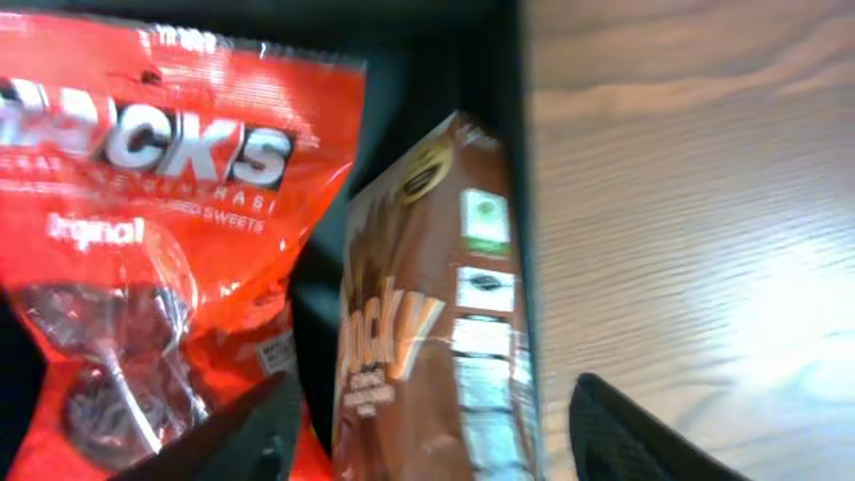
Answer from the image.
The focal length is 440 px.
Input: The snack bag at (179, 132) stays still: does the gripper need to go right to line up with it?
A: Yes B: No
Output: B
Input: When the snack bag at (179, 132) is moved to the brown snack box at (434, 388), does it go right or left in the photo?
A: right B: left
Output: A
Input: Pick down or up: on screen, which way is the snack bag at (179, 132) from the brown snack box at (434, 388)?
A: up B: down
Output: A
